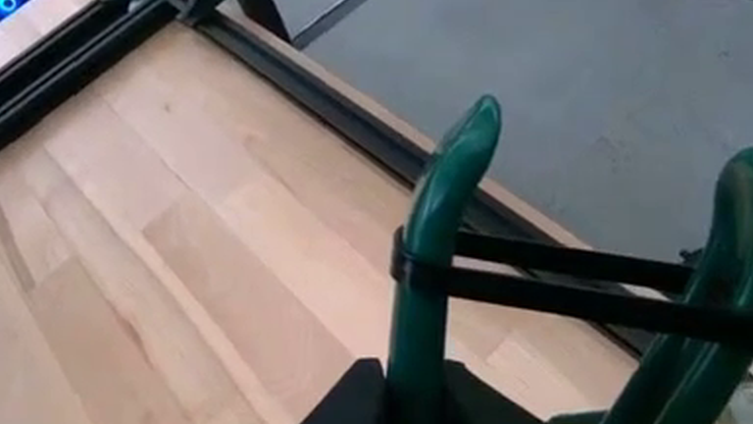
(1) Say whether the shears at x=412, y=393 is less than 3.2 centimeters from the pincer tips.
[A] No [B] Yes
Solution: [B]
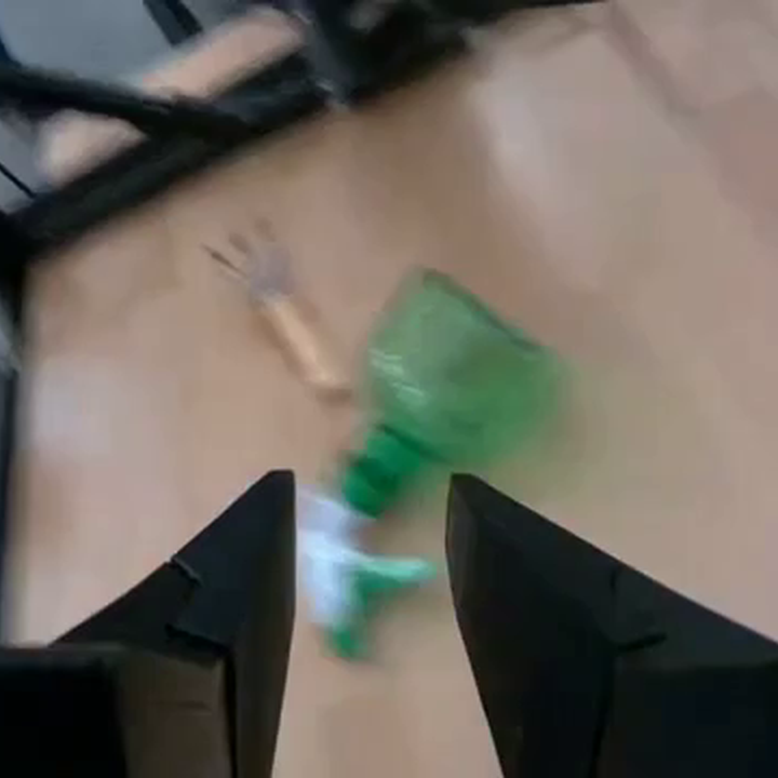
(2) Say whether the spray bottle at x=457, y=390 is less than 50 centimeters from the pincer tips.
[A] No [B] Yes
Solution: [B]
